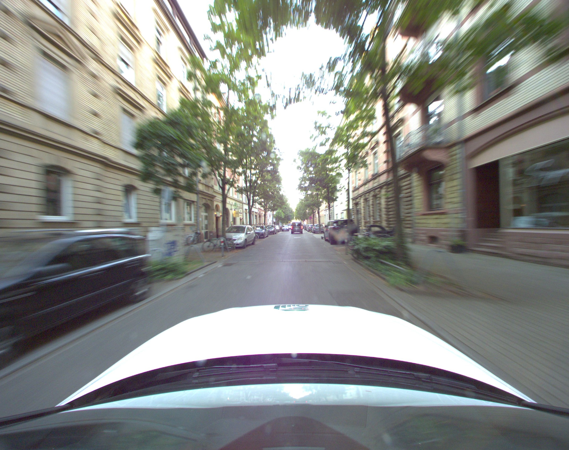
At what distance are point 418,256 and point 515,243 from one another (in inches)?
108

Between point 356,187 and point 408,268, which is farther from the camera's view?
point 356,187

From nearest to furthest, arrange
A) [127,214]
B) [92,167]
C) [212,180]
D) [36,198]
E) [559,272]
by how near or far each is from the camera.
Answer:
[559,272]
[36,198]
[92,167]
[127,214]
[212,180]

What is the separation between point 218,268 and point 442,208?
406 inches

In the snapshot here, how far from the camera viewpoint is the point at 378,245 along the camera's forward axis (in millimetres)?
7283

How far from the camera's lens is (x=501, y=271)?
5.50 meters

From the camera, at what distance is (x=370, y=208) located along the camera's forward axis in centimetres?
1907

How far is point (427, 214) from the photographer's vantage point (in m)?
10.9

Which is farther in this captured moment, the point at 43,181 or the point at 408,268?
the point at 43,181

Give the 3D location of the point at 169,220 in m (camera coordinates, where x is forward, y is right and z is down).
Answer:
(14.44, -8.09, -0.19)

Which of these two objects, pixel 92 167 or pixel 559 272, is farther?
pixel 92 167

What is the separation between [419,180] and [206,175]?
1159cm

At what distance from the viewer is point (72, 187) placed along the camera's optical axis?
25.6 ft

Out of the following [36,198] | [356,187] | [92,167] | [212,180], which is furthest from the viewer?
[356,187]

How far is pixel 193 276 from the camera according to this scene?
698 cm

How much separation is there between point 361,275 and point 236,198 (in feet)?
82.4

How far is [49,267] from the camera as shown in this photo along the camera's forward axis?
2986 mm

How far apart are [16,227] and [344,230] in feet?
47.1

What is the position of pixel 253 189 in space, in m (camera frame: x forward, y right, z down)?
(22.73, -3.70, -3.60)

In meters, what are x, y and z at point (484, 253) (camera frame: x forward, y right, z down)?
(7.74, 7.11, 1.05)

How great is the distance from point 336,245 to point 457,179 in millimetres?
7686

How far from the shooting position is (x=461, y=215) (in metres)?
8.66

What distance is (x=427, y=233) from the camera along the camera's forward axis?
35.9 ft
